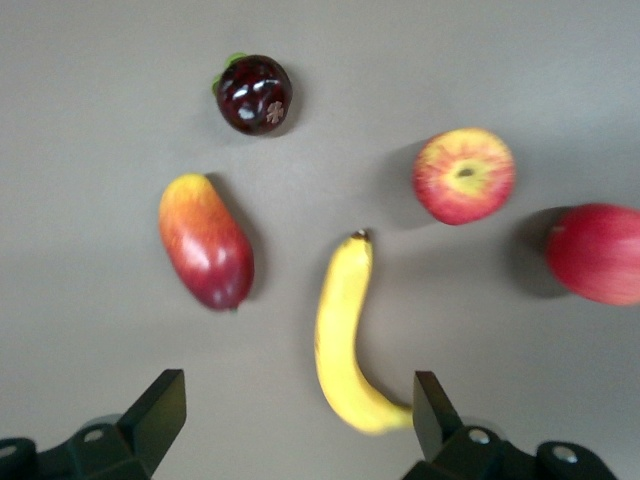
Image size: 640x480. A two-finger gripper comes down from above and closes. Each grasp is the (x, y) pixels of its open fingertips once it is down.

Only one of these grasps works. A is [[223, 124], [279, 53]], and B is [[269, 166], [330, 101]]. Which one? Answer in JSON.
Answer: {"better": "A", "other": "misses"}

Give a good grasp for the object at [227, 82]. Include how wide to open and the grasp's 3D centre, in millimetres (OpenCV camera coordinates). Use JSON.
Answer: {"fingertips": [[233, 141], [286, 52]], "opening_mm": 84, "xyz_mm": [-53, -121, 320]}

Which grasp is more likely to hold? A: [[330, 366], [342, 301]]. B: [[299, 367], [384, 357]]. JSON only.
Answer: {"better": "B", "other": "too_narrow"}

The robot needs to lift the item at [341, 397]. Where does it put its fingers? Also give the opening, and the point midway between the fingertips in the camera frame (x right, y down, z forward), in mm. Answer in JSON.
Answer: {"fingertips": [[305, 344], [368, 333]], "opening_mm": 60, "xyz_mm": [13, 89, 363]}

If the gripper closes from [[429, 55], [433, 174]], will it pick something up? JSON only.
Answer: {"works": false, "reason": "finger_hits_object"}

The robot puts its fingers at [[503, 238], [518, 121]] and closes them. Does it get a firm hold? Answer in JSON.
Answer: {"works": false, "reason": "slips"}

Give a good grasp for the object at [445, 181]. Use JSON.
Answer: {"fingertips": [[448, 234], [462, 118]]}

